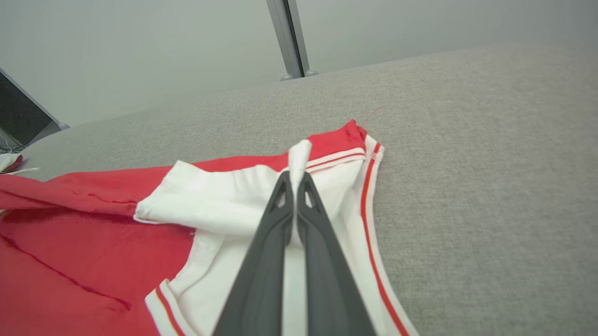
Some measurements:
Tell me the distance from the viewpoint to the spot at pixel (444, 146). Reply in plain English. Looking through the camera, the spot at pixel (444, 146) is about 18.2 centimeters away.
Does the spot at pixel (398, 174) or the spot at pixel (100, 149) sit farther from the camera? Reply in plain English. Checking the spot at pixel (398, 174) against the spot at pixel (100, 149), the farther from the camera turns out to be the spot at pixel (100, 149).
Am I right that the spot at pixel (157, 13) is closer to the camera than the spot at pixel (88, 165), or not? no
Work out which of the spot at pixel (459, 160) and the spot at pixel (500, 252) is closer to the camera. Reply in plain English. Of the spot at pixel (459, 160) and the spot at pixel (500, 252), the lower depth value goes to the spot at pixel (500, 252).
